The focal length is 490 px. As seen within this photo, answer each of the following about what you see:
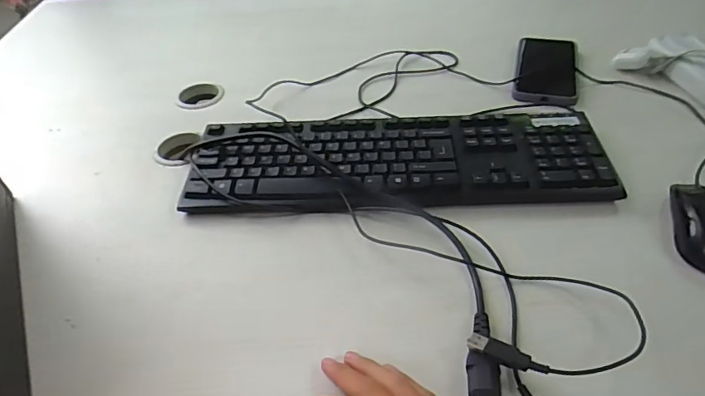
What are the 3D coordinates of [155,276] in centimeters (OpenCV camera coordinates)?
(-18.4, 7.3, 45.5)

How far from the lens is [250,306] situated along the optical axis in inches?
16.80

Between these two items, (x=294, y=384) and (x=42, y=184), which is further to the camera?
(x=42, y=184)

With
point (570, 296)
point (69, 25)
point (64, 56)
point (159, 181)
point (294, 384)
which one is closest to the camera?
point (294, 384)

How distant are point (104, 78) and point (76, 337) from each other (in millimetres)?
485

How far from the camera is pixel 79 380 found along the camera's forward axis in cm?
37.9

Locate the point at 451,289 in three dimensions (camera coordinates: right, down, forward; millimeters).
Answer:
(86, 80, 425)

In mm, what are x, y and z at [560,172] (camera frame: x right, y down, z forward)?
(209, -26, 490)

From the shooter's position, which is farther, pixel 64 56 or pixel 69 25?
pixel 69 25

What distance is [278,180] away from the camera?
0.506 meters

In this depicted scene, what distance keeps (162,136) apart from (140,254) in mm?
199

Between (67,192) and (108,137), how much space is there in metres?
0.109

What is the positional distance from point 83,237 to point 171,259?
105 mm

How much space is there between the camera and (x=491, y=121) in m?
0.556

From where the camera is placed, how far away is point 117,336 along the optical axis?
407mm

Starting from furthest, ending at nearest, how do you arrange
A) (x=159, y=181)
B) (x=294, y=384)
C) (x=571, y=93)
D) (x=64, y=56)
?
(x=64, y=56)
(x=571, y=93)
(x=159, y=181)
(x=294, y=384)

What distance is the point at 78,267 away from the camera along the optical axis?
465 millimetres

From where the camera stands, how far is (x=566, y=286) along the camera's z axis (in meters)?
0.412

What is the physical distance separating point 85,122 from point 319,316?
1.536 ft

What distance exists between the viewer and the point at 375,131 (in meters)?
0.555

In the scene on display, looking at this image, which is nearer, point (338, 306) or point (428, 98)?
point (338, 306)

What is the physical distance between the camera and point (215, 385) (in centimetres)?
37.6

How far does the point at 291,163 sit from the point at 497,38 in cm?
40.6
